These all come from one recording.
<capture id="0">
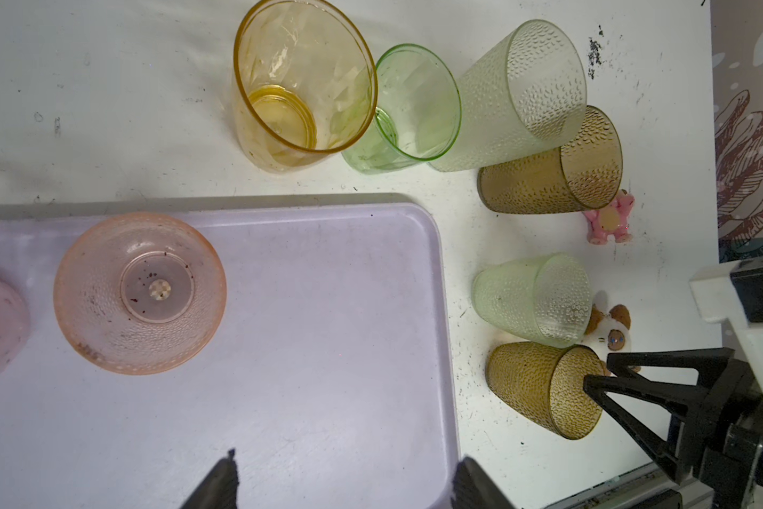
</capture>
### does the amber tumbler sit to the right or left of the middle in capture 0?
Right.

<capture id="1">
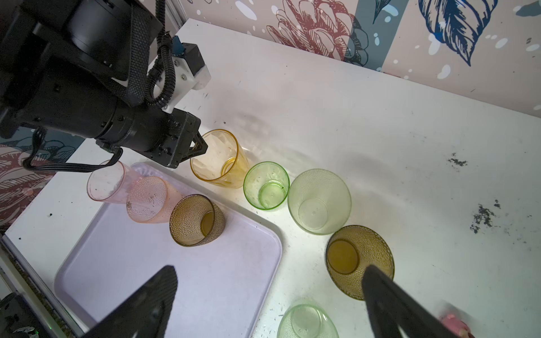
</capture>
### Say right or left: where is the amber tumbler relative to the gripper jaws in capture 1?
Right.

